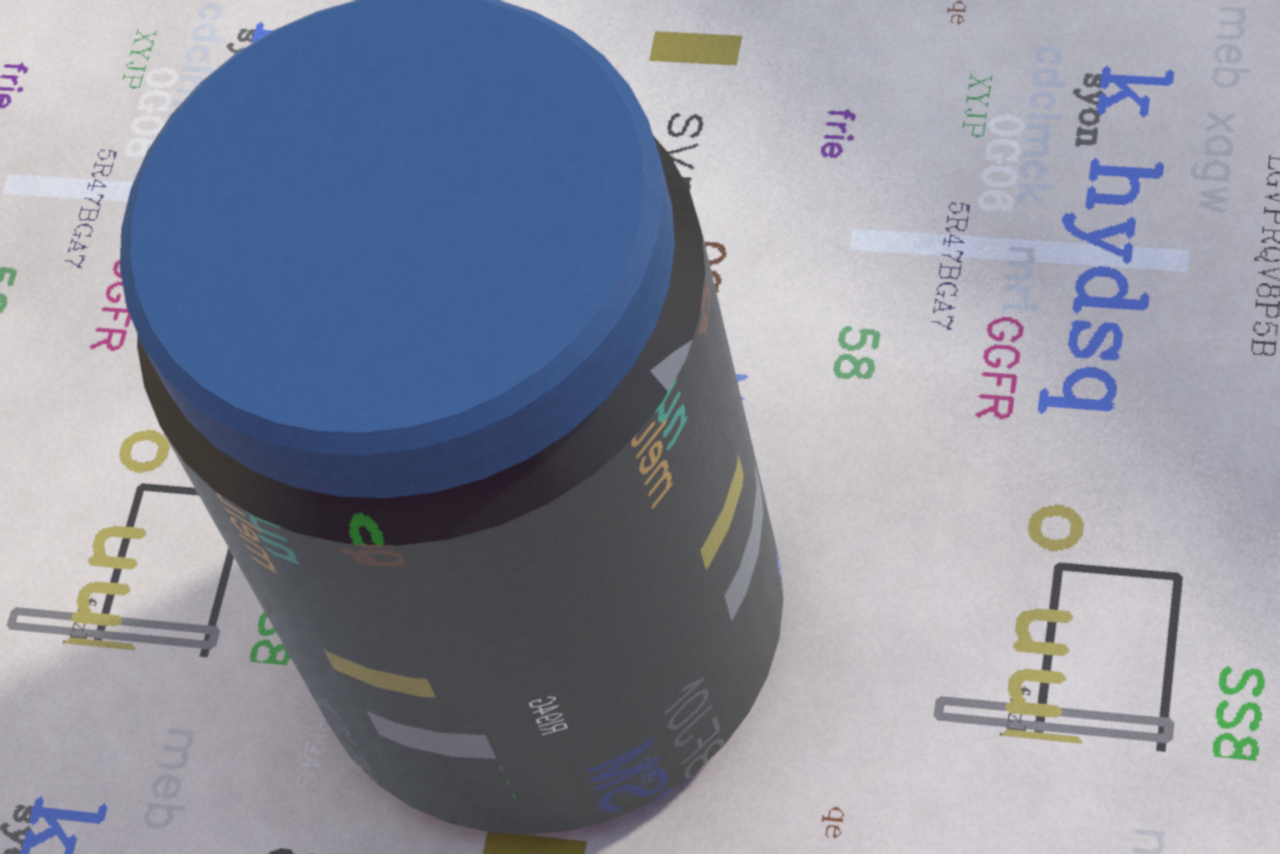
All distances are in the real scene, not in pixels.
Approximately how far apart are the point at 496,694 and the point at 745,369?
104 millimetres

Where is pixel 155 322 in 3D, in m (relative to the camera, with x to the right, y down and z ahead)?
(-0.061, -0.013, 0.387)

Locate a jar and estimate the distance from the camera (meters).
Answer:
(461,405), 0.374 meters

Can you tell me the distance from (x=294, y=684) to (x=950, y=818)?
0.353 ft

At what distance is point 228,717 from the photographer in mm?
495

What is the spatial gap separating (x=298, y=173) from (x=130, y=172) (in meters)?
0.164

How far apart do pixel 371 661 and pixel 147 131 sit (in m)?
0.166

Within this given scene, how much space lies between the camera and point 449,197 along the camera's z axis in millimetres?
390

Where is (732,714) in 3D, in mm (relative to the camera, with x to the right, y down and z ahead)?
(14, 44, 469)

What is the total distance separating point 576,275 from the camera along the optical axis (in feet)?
1.250

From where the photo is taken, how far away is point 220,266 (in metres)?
0.390

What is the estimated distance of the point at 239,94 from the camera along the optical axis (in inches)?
15.86

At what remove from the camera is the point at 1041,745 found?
47.2 centimetres

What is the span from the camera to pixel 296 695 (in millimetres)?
495

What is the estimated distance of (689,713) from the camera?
456 mm

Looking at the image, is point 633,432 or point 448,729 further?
point 448,729

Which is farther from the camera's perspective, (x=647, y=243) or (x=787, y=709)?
(x=787, y=709)

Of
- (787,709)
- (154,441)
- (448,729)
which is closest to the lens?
(448,729)
